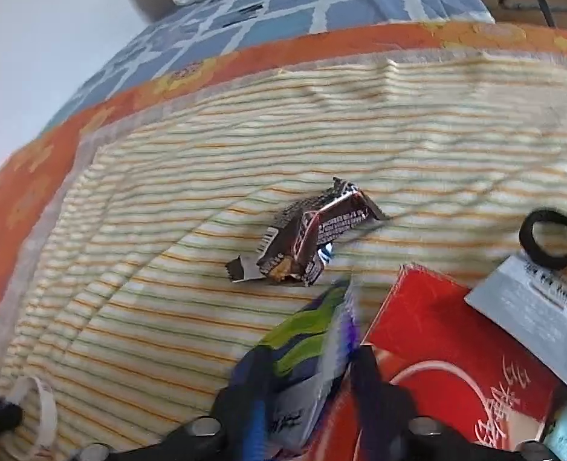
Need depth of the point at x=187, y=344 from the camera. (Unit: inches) Approximately 7.2 inches.
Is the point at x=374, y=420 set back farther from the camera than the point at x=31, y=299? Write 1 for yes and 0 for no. 0
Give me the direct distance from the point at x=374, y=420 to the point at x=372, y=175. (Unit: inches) Approximately 6.3 inches.
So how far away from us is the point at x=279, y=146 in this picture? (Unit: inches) Approximately 10.2 inches.
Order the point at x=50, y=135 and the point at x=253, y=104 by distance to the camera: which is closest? The point at x=253, y=104.
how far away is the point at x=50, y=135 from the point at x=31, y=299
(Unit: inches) Approximately 19.3 inches.
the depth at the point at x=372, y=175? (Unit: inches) Approximately 8.3 inches.
